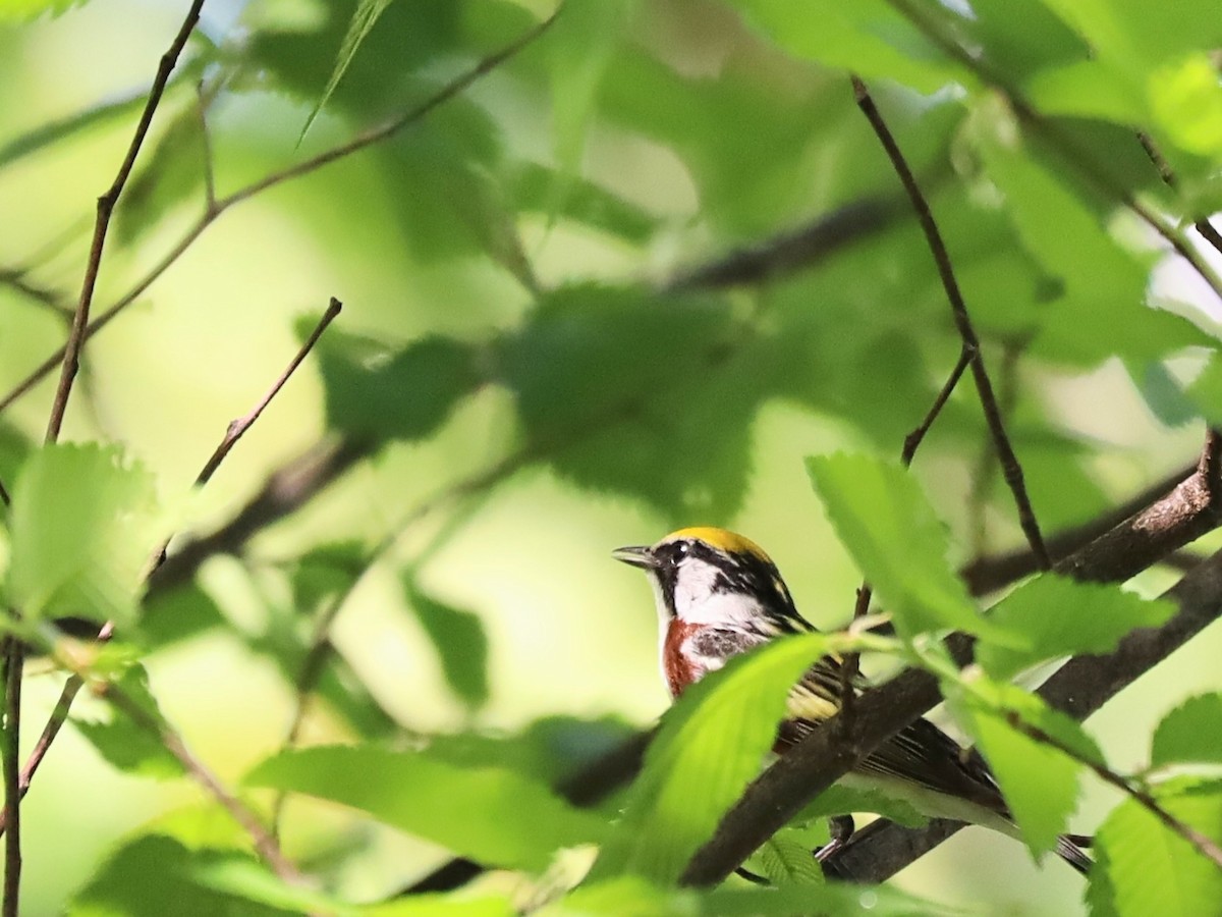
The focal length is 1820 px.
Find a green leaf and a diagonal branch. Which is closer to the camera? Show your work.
Green leaf: at (439, 802), depth ≈ 32.4 cm
Diagonal branch: at (959, 323), depth ≈ 40.8 cm
Depths: 32.4 < 40.8
Closer: green leaf
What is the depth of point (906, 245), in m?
0.55
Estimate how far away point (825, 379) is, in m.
0.54
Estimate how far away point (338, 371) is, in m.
0.55
